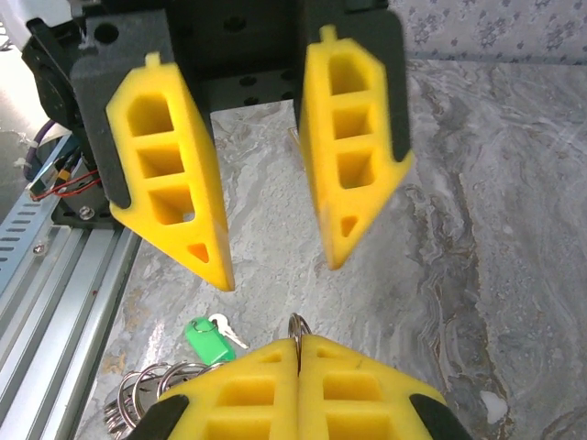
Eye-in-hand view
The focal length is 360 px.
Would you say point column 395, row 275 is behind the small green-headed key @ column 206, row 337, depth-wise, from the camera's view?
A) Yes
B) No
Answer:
A) Yes
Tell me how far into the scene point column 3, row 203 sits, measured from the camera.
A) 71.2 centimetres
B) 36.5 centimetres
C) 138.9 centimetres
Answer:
B) 36.5 centimetres
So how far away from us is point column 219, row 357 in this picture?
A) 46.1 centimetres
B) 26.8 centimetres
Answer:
B) 26.8 centimetres
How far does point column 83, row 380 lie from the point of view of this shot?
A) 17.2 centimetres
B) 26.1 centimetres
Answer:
B) 26.1 centimetres
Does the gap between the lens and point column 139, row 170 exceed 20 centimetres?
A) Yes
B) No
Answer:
B) No
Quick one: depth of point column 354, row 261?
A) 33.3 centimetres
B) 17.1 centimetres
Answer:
A) 33.3 centimetres
